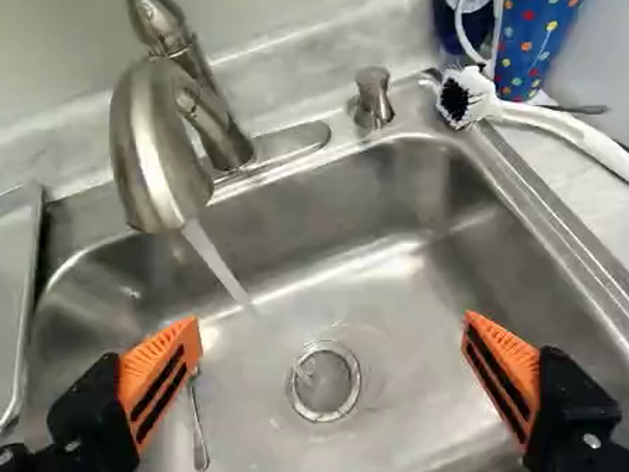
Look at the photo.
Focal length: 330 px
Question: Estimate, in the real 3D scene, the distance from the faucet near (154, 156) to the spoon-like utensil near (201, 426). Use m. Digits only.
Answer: 0.450

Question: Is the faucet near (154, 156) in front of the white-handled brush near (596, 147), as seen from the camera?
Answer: yes

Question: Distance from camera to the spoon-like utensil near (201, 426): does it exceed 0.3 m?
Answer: yes

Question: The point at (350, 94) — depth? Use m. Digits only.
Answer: 0.491

